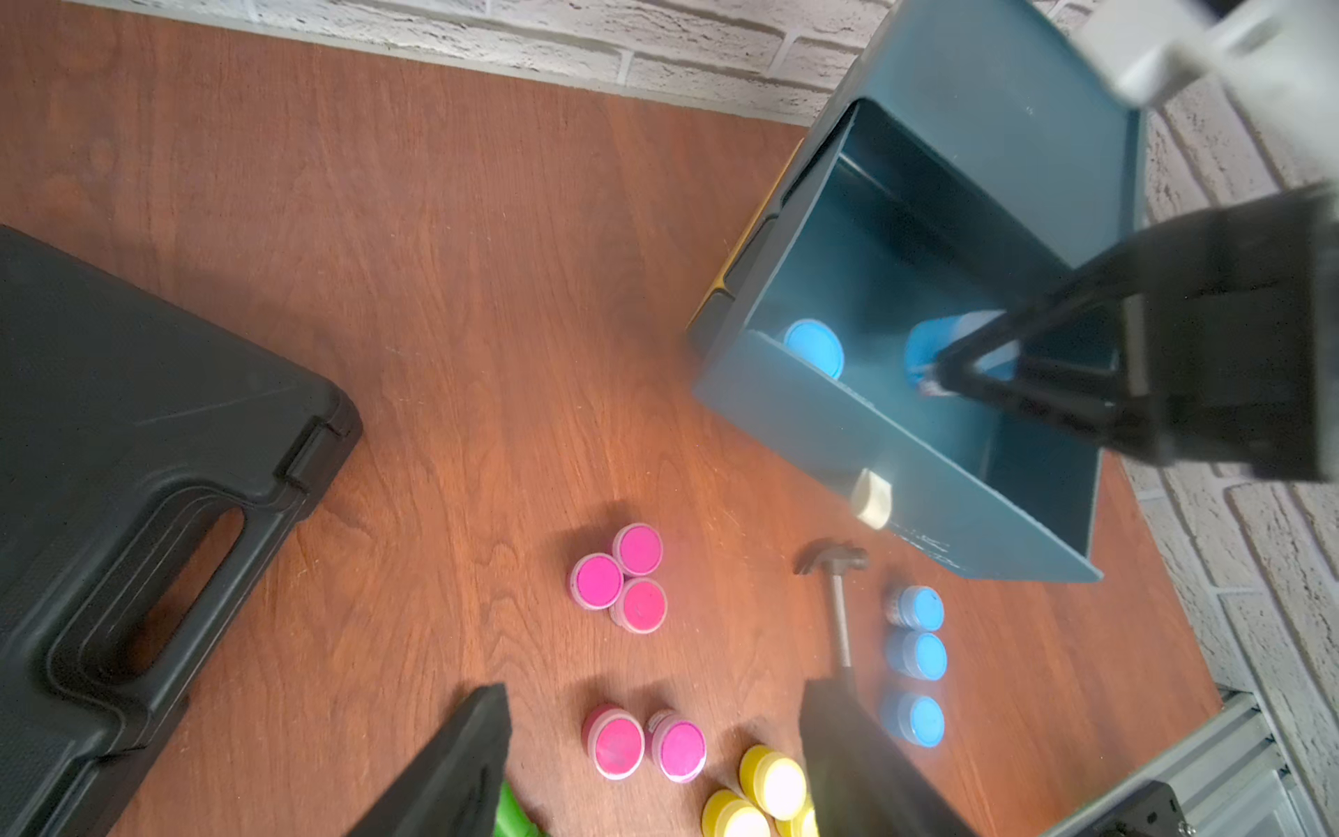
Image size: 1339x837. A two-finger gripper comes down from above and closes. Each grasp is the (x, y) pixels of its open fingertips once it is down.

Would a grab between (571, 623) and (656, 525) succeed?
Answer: Yes

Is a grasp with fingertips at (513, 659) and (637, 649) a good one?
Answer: No

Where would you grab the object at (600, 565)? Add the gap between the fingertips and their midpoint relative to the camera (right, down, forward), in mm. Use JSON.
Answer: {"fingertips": [[569, 542], [667, 619]], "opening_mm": 87, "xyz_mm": [-28, 100, 331]}

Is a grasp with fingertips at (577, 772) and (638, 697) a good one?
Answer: Yes

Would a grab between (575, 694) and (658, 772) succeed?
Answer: No

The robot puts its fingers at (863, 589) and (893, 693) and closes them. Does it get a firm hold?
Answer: No

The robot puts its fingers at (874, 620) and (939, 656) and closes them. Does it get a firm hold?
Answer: Yes

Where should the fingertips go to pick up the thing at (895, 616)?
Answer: [[893, 581], [921, 681]]

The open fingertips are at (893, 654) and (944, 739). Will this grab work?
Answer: No

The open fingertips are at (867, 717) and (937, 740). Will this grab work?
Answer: Yes

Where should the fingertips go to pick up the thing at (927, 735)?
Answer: [[873, 677], [932, 754]]

